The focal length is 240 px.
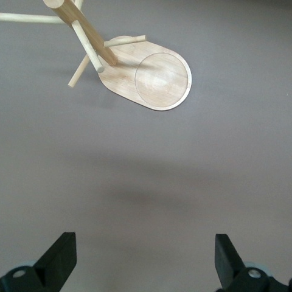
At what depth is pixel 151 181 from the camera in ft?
1.862

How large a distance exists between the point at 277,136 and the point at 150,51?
351mm

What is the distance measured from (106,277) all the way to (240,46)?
0.651m

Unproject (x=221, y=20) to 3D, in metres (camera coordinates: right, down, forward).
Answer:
(0.166, -0.277, 0.510)

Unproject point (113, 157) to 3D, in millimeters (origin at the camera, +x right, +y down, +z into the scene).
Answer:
(-78, 27, 568)

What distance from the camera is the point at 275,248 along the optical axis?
0.564m

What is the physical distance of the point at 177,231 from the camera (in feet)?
1.897

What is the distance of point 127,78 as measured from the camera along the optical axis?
539 mm

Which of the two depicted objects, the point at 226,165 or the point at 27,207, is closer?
the point at 226,165

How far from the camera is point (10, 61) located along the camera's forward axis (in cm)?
55.9

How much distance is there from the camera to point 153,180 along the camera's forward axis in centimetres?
56.7

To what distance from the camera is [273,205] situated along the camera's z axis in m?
0.551

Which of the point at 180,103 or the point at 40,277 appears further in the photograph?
the point at 180,103

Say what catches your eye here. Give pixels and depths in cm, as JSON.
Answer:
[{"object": "bamboo rack", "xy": [154, 80], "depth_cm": 53.4}]

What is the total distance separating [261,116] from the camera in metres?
0.528

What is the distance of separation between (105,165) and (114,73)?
0.708 feet

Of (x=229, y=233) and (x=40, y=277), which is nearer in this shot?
(x=40, y=277)

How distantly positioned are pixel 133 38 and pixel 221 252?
378 millimetres
